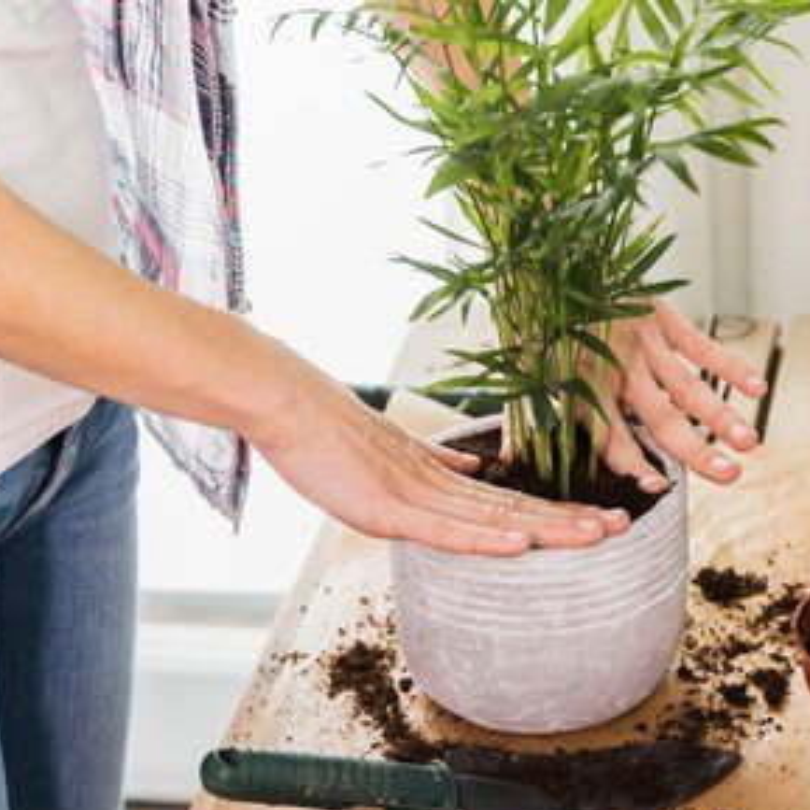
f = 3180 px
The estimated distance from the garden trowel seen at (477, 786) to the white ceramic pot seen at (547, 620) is 0.10 meters.
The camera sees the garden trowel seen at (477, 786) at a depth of 1.73 meters.
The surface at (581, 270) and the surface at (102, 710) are 0.49 meters apart.
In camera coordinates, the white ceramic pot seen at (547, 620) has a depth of 1.76 meters.
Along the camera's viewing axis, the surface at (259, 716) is 1.86 meters out.
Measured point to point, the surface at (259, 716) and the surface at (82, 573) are 0.17 meters apart.
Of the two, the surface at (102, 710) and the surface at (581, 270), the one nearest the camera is the surface at (581, 270).
